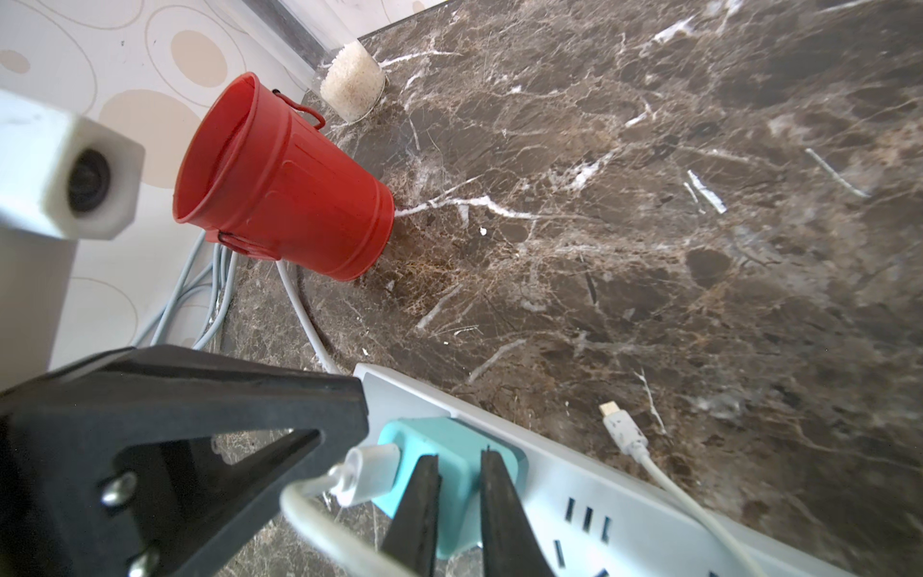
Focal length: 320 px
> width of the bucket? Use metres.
0.090 meters wide.
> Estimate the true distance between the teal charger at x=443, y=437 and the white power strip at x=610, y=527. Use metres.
Estimated: 0.066 meters.
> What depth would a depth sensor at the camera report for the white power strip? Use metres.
Roughly 0.112 meters from the viewpoint.
